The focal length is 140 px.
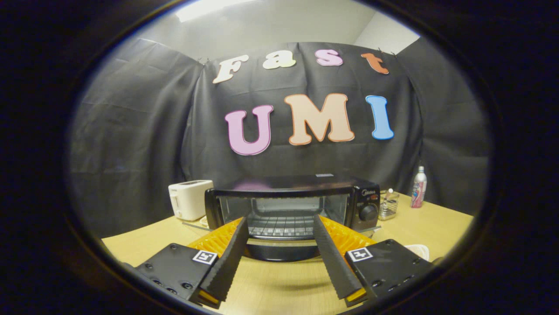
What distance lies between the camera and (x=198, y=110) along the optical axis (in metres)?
0.81

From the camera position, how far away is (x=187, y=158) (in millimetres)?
779

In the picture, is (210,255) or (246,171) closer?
(210,255)

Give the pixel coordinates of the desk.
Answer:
(279, 279)

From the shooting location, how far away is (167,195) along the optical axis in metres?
0.64

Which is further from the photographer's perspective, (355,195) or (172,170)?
(172,170)

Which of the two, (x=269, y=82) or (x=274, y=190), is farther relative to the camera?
(x=269, y=82)

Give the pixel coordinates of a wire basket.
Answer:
(388,208)

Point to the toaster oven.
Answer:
(291, 205)

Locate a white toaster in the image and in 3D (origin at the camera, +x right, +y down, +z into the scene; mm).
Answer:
[190, 199], at (-350, 156, 443)

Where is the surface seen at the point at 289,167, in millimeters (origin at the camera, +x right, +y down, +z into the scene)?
(32, 23, 711)

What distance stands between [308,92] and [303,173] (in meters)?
0.50

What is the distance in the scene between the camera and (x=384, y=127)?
63.3 cm

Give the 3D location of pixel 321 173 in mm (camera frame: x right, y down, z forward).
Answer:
(190, 58, 690)

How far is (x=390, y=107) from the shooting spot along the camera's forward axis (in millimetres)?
619

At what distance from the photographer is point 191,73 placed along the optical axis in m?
0.78

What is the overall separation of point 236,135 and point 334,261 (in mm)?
787

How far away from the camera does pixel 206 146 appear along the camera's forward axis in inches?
30.79

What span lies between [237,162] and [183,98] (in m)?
0.73

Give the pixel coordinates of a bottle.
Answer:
(419, 187)

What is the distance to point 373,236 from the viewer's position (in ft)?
0.95

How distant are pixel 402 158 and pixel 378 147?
0.652 ft
